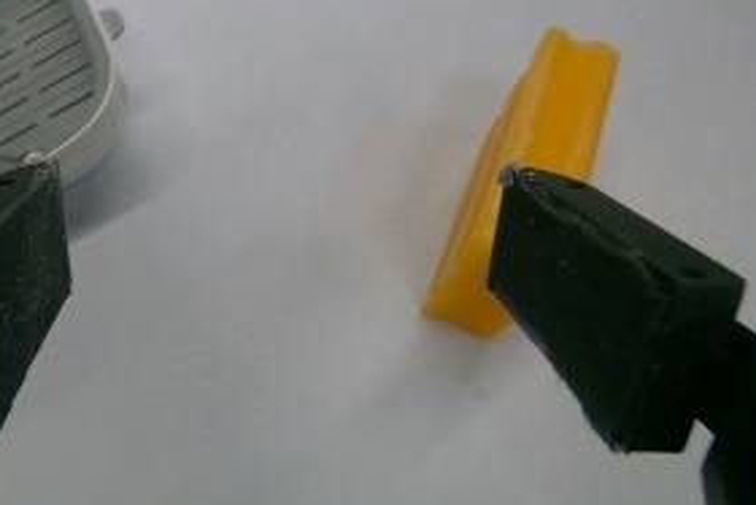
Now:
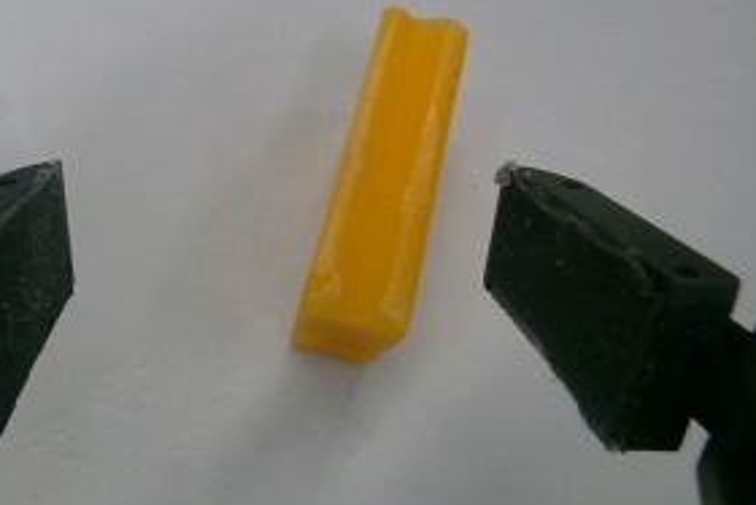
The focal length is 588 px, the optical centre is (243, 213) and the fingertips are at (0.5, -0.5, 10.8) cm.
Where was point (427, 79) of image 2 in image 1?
[586, 85]
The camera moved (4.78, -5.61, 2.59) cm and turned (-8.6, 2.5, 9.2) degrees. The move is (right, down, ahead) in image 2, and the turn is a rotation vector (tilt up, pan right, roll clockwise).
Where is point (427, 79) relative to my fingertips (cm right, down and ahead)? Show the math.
Same point in image 1: (586, 85)
Lens distortion: small
Without the rotation = (586, 85) rotated by (8.6, -2.5, -9.2) degrees = (537, -61)
Disparity in y = -61 − 79 = -140 px
Pixels from centre = -61 − 213 = -274 px
Depth = (focal length × move down − pixels from centre × move ahead) / disparity = (588 × (-5.61) − (-274) × 2.59) / (-140) = (-3298.68 − (-709.66)) / (-140) = -2589.02 / (-140) = 18.5 cm
Right of the camera = (x − centre x) × depth / focal length = (427 − 243) × 18.5 / 588 = 5.8 cm
Down from the camera = (y − centre y) × depth / focal length = (79 − 213) × 18.5 / 588 = -4.2 cm
From the fingertips = (right, down, depth) − fingertips = (5.8, -4.2, 18.5) − (0.5, -0.5, 10.8) = (5.3, -3.7, 7.7) cm
Would the fingertips close on that exact spot? no
